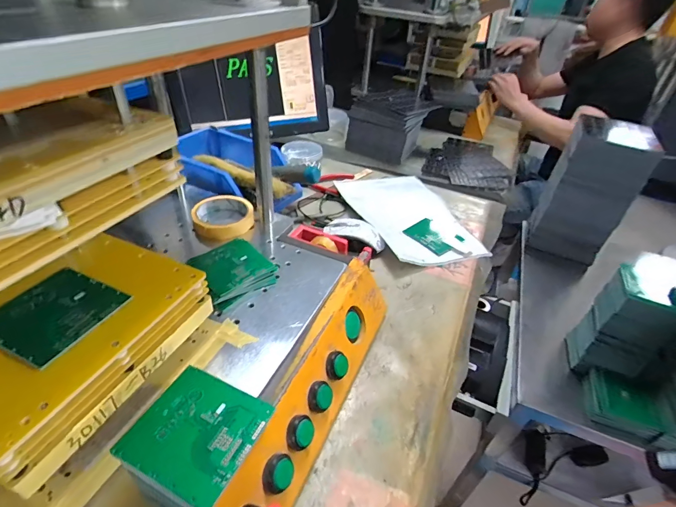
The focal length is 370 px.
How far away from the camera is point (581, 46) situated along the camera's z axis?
6.148ft

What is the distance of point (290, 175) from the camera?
2.246 ft

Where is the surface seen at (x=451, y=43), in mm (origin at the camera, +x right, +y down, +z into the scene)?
(359, -665, 1182)

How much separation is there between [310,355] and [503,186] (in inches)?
28.19

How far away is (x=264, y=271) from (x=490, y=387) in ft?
1.450

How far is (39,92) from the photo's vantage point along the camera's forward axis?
6.94 inches

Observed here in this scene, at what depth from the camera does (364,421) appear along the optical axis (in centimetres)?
43.4

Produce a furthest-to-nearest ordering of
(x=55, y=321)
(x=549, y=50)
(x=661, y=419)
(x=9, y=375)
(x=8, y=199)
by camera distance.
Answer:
1. (x=549, y=50)
2. (x=661, y=419)
3. (x=55, y=321)
4. (x=9, y=375)
5. (x=8, y=199)

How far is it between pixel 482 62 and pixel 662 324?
45.31 inches

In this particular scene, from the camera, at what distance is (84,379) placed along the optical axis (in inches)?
10.89

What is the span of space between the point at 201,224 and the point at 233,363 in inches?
9.31

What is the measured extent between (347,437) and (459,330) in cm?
23.3

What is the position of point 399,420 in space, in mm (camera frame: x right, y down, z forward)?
(72, 195, 436)

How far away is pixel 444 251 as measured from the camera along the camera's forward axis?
69.4cm

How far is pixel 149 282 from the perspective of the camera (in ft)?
1.130

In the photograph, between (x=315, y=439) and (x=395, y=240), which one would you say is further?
(x=395, y=240)

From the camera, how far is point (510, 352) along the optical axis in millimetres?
666

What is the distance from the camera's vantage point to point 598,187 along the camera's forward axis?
0.761m

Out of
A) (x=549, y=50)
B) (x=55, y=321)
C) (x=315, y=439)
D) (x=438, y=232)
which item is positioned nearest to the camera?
(x=55, y=321)

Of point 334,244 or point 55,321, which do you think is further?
point 334,244

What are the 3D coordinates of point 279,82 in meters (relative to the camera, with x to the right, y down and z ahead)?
(-0.133, -0.388, 0.849)

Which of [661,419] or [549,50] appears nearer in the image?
[661,419]

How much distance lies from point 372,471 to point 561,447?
517mm
